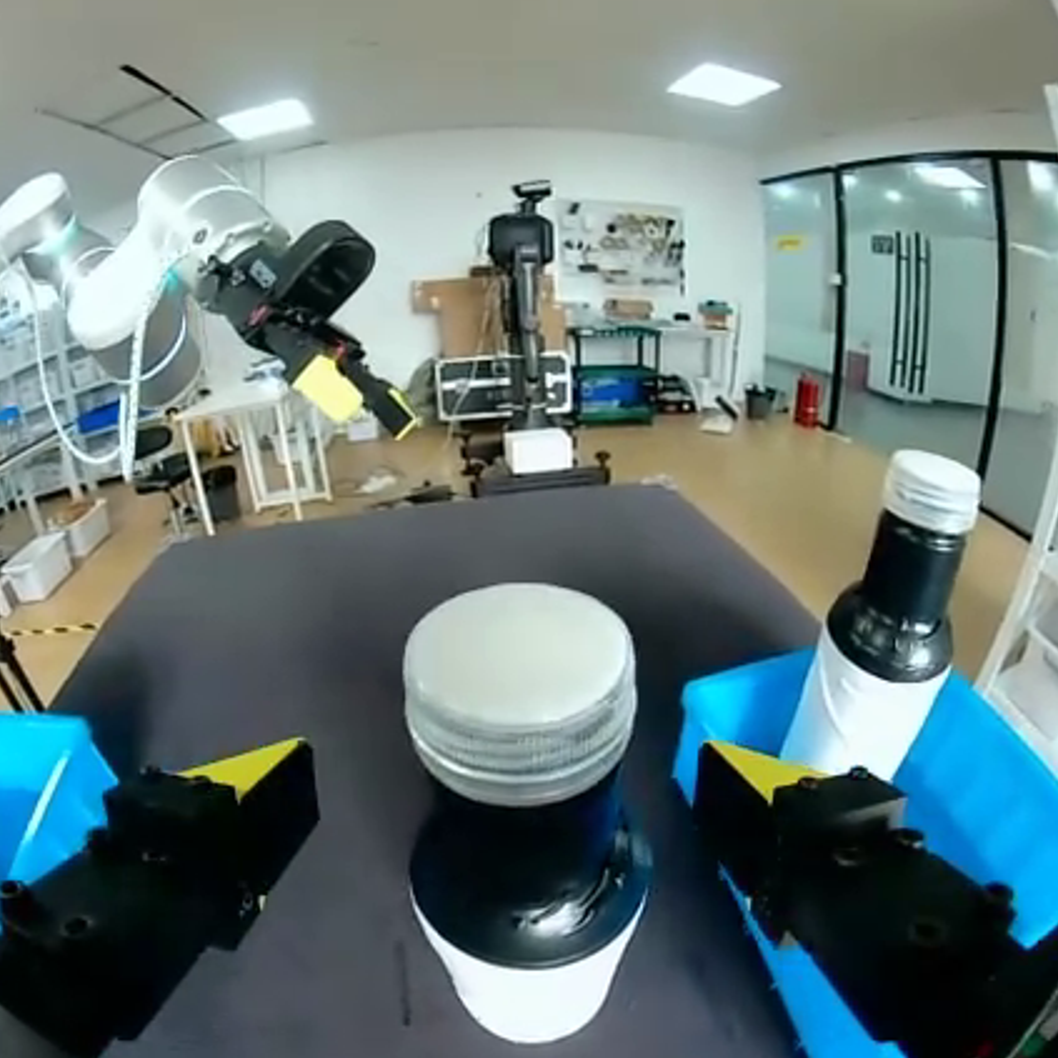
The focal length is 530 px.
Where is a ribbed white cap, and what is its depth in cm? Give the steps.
Location: (516, 669)
Endpoints: (406, 694), (634, 694)
Apparent size = 634 − 406 = 228 px
Physical size ≈ 3.6 cm
Depth = focal length × physical size / apparent size = 530 × 3.6 / 228 = 8.4 cm
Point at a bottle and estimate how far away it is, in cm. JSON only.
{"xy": [884, 661], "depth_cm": 16.6}
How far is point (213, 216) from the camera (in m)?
0.300
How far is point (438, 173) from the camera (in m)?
3.211
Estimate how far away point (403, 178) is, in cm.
318.0
